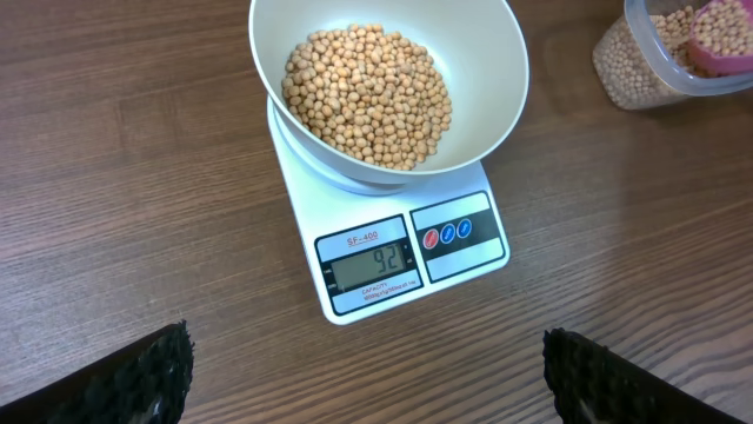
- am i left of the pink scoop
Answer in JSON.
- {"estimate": true}
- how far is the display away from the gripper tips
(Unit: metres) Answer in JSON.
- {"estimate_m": 0.174}
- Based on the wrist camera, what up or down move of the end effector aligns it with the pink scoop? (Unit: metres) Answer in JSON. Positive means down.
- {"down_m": -0.042}
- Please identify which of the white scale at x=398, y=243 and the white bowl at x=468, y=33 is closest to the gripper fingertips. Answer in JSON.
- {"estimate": "white scale"}
